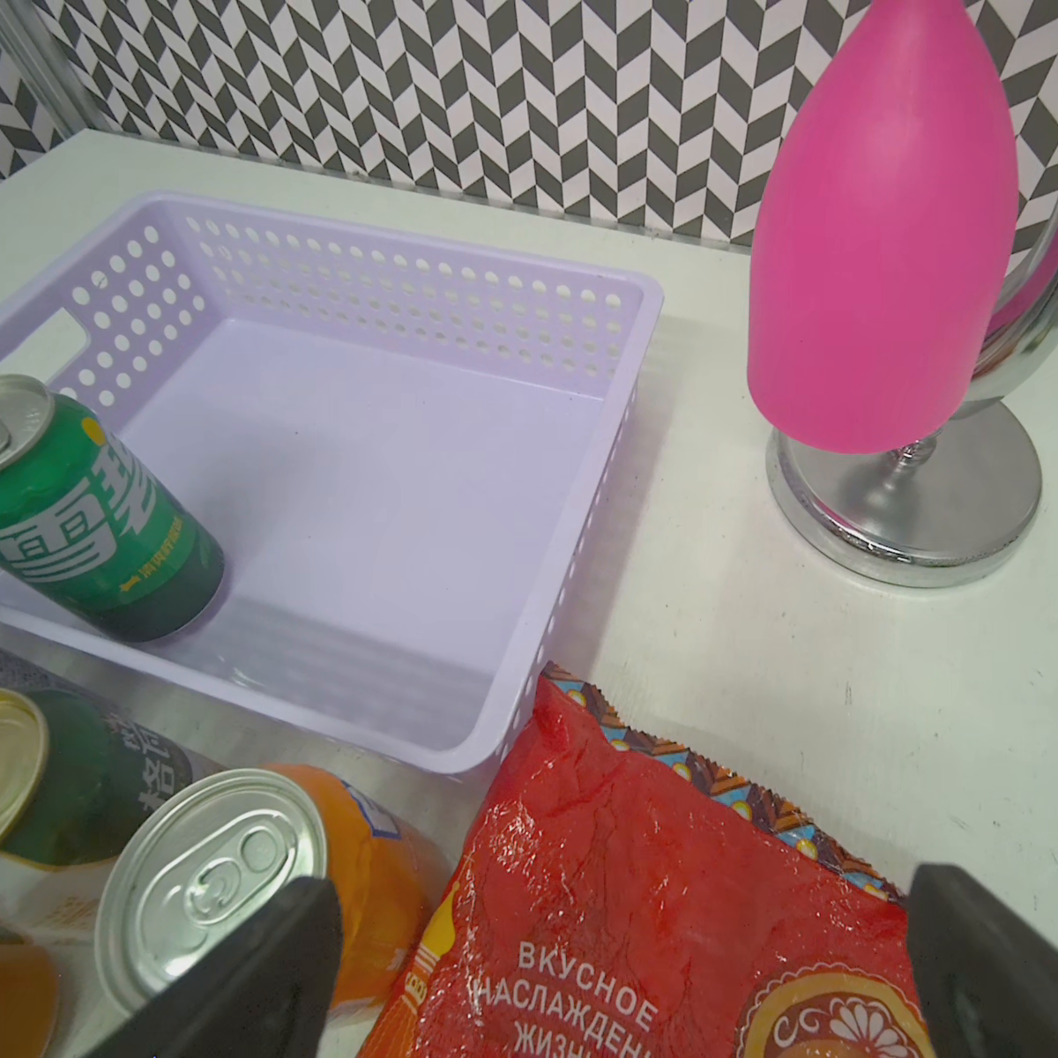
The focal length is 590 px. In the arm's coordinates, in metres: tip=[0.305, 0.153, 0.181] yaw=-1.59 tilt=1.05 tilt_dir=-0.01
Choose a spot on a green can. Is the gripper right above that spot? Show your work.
Green can: pixel (16, 472)
Going straight down, the gripper lands at: (599, 935)
Error right in the picture ≈ -0.215 m
Error up in the picture ≈ 0.131 m
Picture right, in the arm's axes = (cos(yaw), sin(yaw)) = (cos(-1.59), sin(-1.59)) = (-0.019, -1.000)
Picture up, in the arm's axes = (-sin(yaw), cos(yaw)) = (1.000, -0.019)
Move = error right × picture right + error up × picture up = -0.215 × (-0.019, -1.000) + 0.131 × (1.000, -0.019) = (0.135, 0.213) m
Goal = tip + move = (0.305, 0.153) + (0.135, 0.213) = (0.440, 0.366) m
Length of the move = √(0.135² + 0.213²) = 0.252 m
Lined up (within 0.02 m)? 0.252 ≥ 0.02, so no
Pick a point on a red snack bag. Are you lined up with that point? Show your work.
Red snack bag: pixel (657, 916)
Going straight down, the gripper lands at: (599, 935)
Error right in the picture ≈ 0.021 m
Error up in the picture ≈ 0.005 m
Picture right, in the arm's axes = (cos(yaw), sin(yaw)) = (cos(-1.59), sin(-1.59)) = (-0.019, -1.000)
Picture up, in the arm's axes = (-sin(yaw), cos(yaw)) = (1.000, -0.019)
Move = error right × picture right + error up × picture up = 0.021 × (-0.019, -1.000) + 0.005 × (1.000, -0.019) = (0.005, -0.021) m
Goal = tip + move = (0.305, 0.153) + (0.005, -0.021) = (0.310, 0.132) m
Length of the move = √(0.005² + (-0.021)²) = 0.022 m
Lined up (within 0.02 m)? 0.022 ≥ 0.02, so no
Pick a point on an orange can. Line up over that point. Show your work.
Orange can: pixel (257, 828)
Going straight down, the gripper lands at: (599, 935)
Error right in the picture ≈ -0.087 m
Error up in the picture ≈ 0.017 m
Picture right, in the arm's axes = (cos(yaw), sin(yaw)) = (cos(-1.59), sin(-1.59)) = (-0.019, -1.000)
Picture up, in the arm's axes = (-sin(yaw), cos(yaw)) = (1.000, -0.019)
Move = error right × picture right + error up × picture up = -0.087 × (-0.019, -1.000) + 0.017 × (1.000, -0.019) = (0.019, 0.087) m
Goal = tip + move = (0.305, 0.153) + (0.019, 0.087) = (0.324, 0.240) m
Length of the move = √(0.019² + 0.087²) = 0.089 m
Lined up to begin with (within 0.02 m)? 0.089 ≥ 0.02, so no
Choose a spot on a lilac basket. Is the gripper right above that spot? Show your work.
Lilac basket: pixel (368, 391)
Going straight down, the gripper lands at: (599, 935)
Error right in the picture ≈ -0.143 m
Error up in the picture ≈ 0.276 m
Picture right, in the arm's axes = (cos(yaw), sin(yaw)) = (cos(-1.59), sin(-1.59)) = (-0.019, -1.000)
Picture up, in the arm's axes = (-sin(yaw), cos(yaw)) = (1.000, -0.019)
Move = error right × picture right + error up × picture up = -0.143 × (-0.019, -1.000) + 0.276 × (1.000, -0.019) = (0.279, 0.138) m
Goal = tip + move = (0.305, 0.153) + (0.279, 0.138) = (0.584, 0.291) m
Length of the move = √(0.279² + 0.138²) = 0.311 m
Lined up (within 0.02 m)? 0.311 ≥ 0.02, so no
